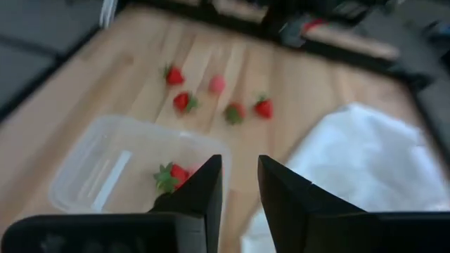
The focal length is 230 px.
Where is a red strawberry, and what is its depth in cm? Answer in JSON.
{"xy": [263, 107], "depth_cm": 40.9}
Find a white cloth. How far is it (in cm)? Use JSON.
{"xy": [361, 155], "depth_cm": 39.3}
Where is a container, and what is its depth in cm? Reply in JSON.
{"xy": [103, 183], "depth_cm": 28.5}
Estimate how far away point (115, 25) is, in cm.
51.0
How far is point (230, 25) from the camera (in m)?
0.590
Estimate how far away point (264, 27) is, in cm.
59.8
